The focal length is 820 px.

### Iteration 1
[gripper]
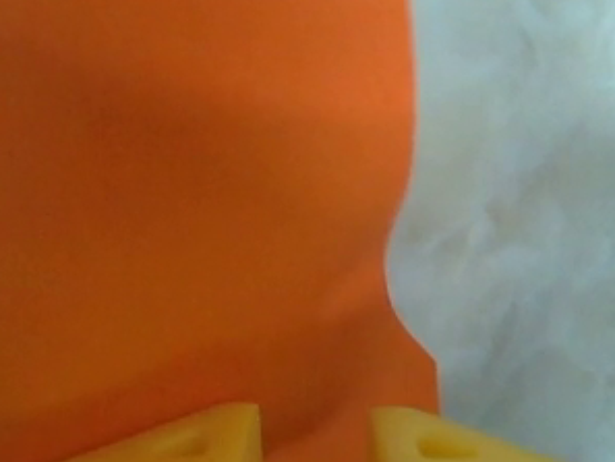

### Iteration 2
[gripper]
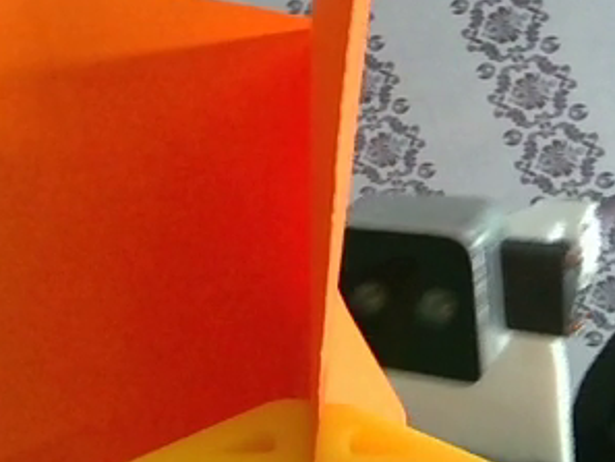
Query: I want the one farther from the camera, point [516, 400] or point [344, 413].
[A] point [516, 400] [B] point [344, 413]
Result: A
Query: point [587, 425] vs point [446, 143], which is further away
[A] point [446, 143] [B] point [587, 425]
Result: A
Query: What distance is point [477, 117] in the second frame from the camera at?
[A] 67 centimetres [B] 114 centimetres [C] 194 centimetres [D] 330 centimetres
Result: A
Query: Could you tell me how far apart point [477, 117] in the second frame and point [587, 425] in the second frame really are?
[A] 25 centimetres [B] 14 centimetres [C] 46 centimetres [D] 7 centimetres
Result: C
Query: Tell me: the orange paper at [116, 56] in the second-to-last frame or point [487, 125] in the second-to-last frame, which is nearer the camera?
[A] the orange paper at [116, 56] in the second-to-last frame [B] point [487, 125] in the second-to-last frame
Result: A
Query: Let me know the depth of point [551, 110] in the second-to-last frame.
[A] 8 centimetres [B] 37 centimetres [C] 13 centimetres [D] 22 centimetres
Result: C
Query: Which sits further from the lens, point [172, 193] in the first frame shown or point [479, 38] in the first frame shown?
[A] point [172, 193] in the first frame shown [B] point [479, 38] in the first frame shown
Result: B
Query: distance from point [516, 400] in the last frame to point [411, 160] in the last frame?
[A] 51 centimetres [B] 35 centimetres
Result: A
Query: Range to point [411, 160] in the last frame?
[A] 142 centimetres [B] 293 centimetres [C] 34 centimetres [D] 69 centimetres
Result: D
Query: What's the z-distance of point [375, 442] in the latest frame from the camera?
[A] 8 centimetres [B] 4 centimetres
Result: A
